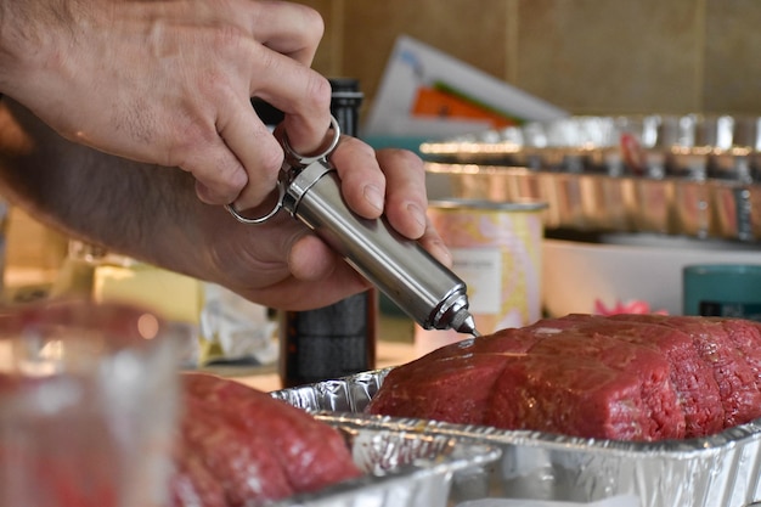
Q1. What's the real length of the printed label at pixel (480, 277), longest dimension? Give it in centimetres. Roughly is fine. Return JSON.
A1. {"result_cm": 6}

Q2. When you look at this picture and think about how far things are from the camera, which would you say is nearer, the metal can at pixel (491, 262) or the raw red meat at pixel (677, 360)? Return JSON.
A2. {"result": "raw red meat"}

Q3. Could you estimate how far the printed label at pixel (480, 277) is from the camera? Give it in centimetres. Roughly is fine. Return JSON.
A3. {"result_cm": 172}

